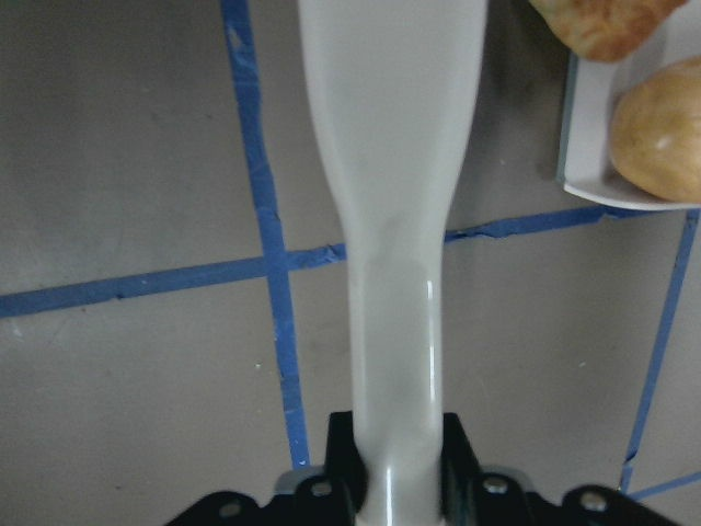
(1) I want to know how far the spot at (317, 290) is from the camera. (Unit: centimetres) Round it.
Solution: Estimated at 24 centimetres.
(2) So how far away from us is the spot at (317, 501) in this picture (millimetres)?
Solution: 109 millimetres.
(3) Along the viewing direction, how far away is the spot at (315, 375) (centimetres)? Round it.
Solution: Depth: 26 centimetres.
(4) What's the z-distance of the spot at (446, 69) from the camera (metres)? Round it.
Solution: It's 0.12 metres away.
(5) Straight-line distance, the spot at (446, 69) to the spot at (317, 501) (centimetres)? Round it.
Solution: That's roughly 10 centimetres.
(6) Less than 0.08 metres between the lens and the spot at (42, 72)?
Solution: No.
